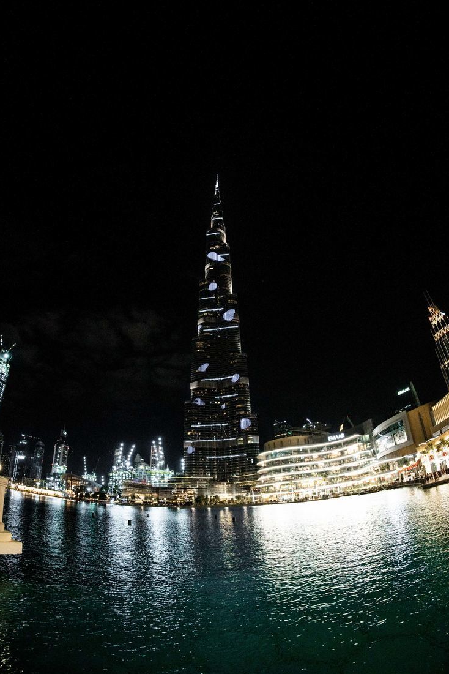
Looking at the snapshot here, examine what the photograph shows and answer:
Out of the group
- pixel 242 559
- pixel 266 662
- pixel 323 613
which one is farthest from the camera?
pixel 242 559

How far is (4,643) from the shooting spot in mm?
9055

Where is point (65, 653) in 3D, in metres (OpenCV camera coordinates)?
(-3.99, 8.01, 8.41)

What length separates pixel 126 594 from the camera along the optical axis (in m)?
13.6

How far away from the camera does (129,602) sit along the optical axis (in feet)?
40.9

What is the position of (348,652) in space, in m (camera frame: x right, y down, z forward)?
(2.73, 6.98, 7.13)

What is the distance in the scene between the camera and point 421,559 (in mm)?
12949

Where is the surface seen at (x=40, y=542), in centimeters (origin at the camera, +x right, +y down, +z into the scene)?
(-1569, 1774, 2926)

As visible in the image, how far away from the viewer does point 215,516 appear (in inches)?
2869

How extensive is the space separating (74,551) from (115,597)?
48.0ft

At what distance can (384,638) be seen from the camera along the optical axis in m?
7.45

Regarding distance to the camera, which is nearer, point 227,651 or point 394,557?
point 227,651

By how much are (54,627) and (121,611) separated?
2.12 m

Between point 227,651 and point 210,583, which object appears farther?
point 210,583

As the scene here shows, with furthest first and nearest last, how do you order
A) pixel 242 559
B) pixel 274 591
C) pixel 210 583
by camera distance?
pixel 242 559 > pixel 210 583 > pixel 274 591

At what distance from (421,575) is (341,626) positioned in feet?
15.4

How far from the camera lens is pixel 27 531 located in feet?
119

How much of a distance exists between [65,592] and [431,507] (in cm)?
2867

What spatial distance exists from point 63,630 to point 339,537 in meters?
16.7

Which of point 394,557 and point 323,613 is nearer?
point 323,613

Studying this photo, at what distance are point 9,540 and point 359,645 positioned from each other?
42.4 feet

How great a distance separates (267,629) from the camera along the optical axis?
29.3 ft

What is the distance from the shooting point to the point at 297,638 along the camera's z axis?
816 centimetres
